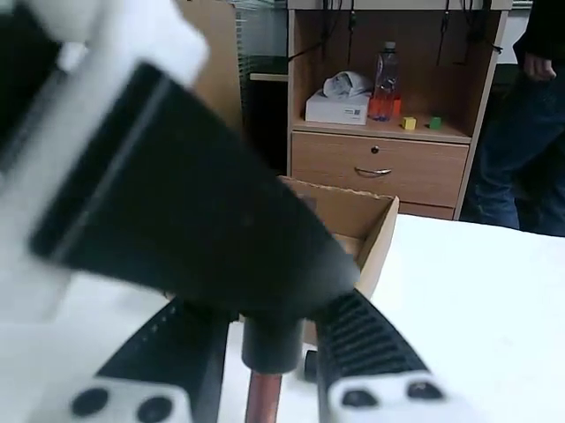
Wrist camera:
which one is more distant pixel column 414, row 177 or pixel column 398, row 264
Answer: Of pixel column 414, row 177 and pixel column 398, row 264, the one sitting further away is pixel column 414, row 177.
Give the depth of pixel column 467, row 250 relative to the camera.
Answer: The distance between the lens and pixel column 467, row 250 is 0.37 metres.
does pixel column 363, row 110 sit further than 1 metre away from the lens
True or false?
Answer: true
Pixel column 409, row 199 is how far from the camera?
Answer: From the viewpoint of this photo, pixel column 409, row 199 is 1.40 metres away.
